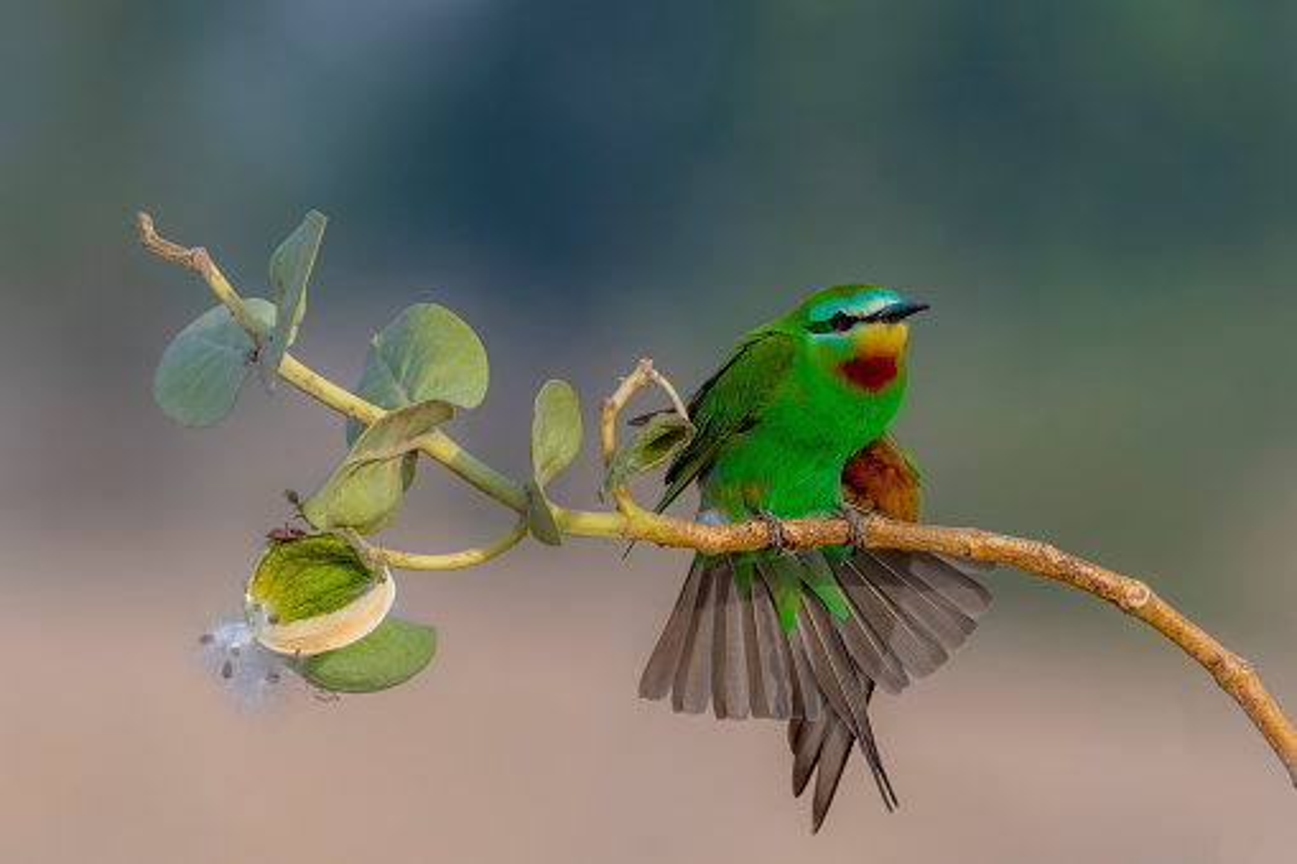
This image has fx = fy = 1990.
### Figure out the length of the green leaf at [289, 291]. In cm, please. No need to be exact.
6 cm.

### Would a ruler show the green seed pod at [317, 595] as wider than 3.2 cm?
Yes.

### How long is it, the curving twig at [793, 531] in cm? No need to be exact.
47 cm.

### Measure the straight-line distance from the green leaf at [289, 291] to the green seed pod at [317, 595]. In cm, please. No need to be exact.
10 cm.

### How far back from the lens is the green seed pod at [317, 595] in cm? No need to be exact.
68 cm.

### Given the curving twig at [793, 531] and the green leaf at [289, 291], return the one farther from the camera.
The curving twig.

